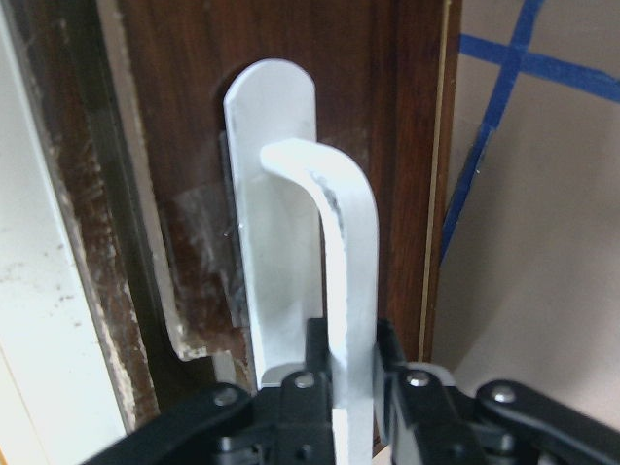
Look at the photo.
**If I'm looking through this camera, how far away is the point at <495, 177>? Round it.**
Maybe 10 inches.

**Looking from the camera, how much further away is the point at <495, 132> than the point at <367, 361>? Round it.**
4 inches more distance.

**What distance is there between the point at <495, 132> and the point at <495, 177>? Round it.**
Roughly 1 inch.

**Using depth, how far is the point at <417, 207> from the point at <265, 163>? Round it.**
Around 6 inches.

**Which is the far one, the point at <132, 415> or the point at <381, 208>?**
Probably the point at <381, 208>.

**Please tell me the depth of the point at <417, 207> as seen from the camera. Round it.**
Depth: 10 inches.

